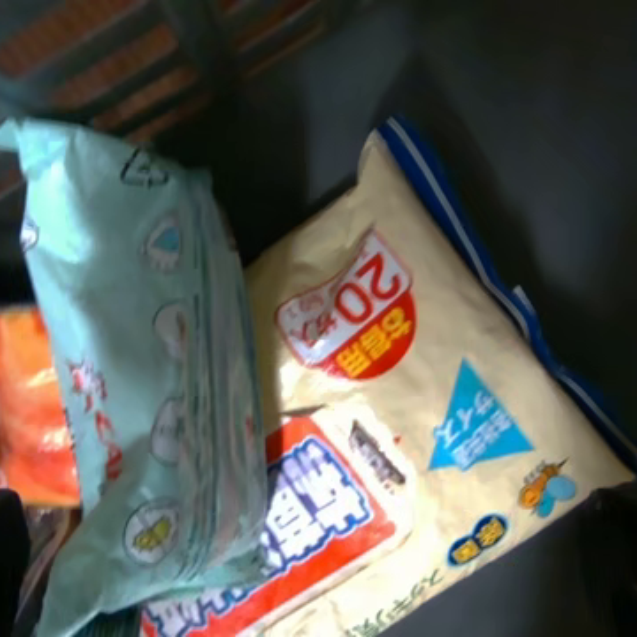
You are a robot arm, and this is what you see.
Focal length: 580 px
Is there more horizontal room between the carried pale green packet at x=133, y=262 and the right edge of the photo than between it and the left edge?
Yes.
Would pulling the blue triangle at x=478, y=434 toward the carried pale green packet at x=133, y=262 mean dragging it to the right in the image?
No.
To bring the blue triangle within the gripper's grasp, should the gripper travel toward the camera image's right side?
Yes.
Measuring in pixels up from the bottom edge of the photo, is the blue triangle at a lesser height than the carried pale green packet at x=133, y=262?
Yes.
